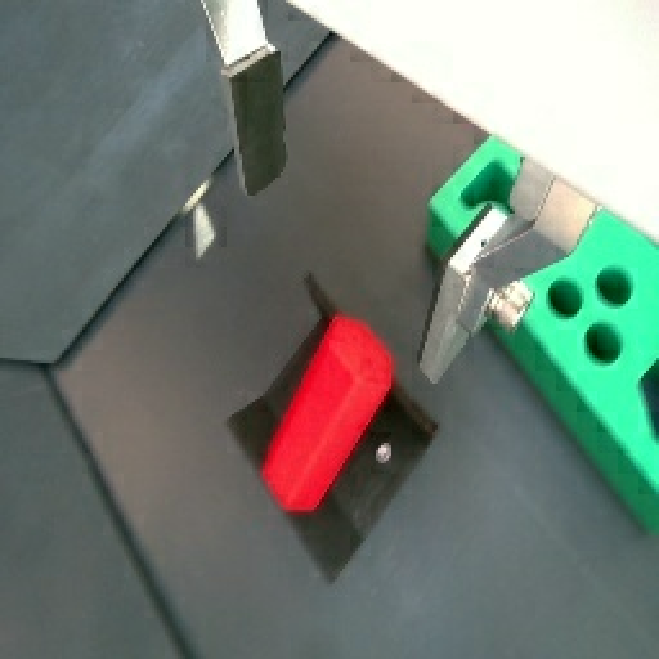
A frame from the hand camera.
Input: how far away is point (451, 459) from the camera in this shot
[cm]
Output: 31.0 centimetres from the camera.
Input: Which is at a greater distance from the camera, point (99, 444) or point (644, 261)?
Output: That's point (99, 444).
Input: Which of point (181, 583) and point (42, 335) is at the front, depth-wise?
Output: Point (181, 583) is closer to the camera.
